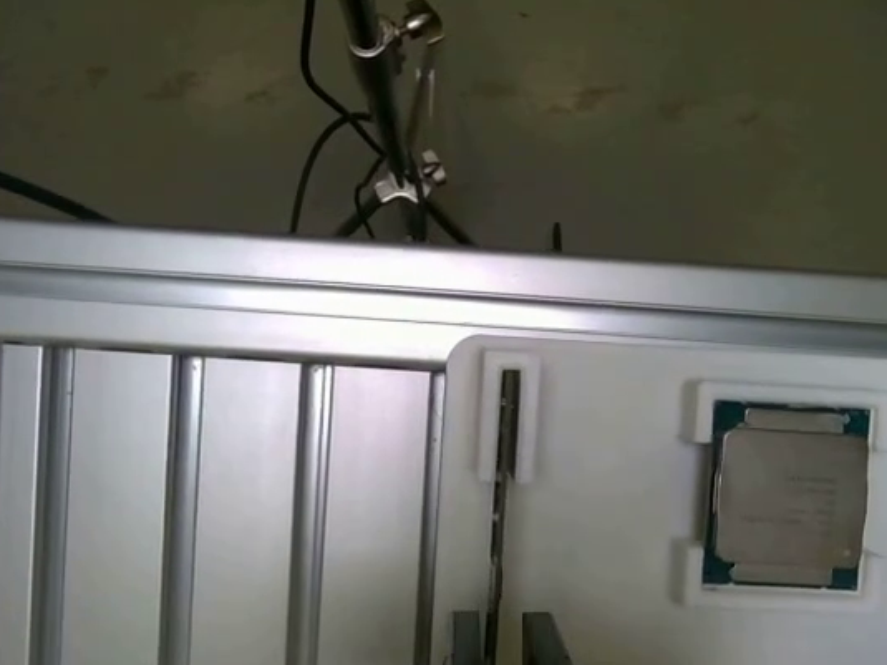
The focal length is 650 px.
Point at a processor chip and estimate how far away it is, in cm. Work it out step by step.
Location: (790, 471)
Edge pixels: (782, 583), (793, 406)
Size in pixels = √((793 − 782)² + (583 − 406)²) = 177 px
True size ≈ 5.0 cm
Depth = focal length × true size ÷ size in pixels = 650 × 5.0 ÷ 177 = 18.4 cm
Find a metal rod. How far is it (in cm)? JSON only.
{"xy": [188, 368], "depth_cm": 19.8}
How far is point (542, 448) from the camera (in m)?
0.193
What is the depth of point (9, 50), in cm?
102.7
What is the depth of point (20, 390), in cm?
19.7
